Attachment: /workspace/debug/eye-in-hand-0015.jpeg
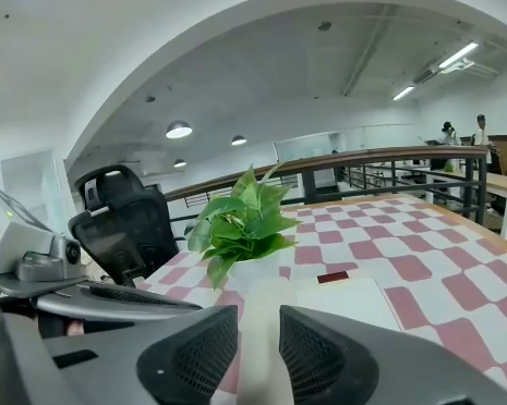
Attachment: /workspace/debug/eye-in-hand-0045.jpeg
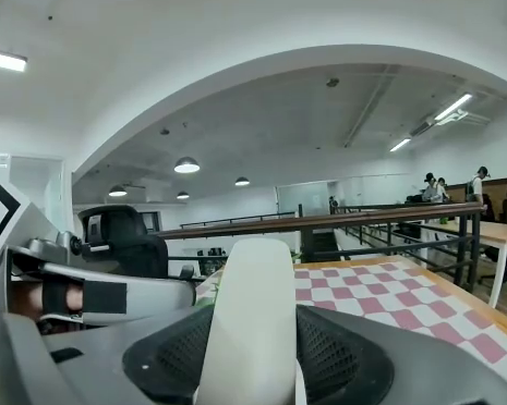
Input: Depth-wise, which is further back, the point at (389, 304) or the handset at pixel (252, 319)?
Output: point at (389, 304)
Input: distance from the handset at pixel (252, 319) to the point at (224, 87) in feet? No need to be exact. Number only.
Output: 5
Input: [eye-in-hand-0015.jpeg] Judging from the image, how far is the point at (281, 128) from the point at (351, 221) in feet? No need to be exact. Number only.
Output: 20
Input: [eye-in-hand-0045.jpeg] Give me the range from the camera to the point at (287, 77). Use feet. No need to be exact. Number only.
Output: 9
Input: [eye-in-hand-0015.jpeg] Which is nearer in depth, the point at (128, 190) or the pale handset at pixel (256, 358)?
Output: pale handset at pixel (256, 358)
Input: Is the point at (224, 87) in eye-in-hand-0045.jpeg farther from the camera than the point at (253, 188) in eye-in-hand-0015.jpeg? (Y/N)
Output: Y
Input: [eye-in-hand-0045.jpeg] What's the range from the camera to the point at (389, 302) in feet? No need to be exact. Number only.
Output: 1
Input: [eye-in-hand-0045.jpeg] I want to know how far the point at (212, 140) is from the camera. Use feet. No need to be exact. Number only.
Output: 16
